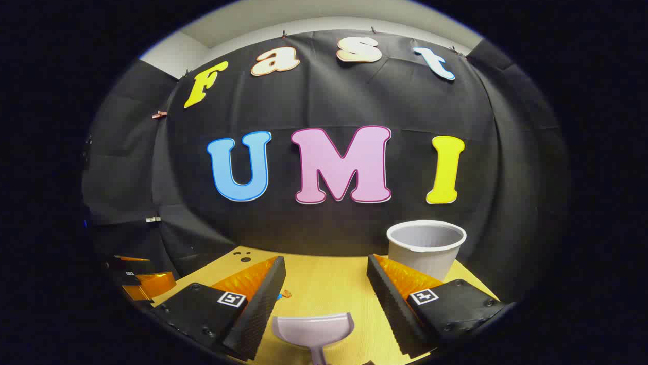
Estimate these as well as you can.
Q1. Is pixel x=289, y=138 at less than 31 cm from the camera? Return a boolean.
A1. false

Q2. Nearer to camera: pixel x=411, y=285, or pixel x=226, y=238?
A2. Should be pixel x=411, y=285.

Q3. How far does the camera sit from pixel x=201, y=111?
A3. I'd say 61.0 cm.

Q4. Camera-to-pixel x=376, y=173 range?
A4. Maybe 54.3 cm.

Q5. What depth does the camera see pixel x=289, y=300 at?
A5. Depth: 39.3 cm.

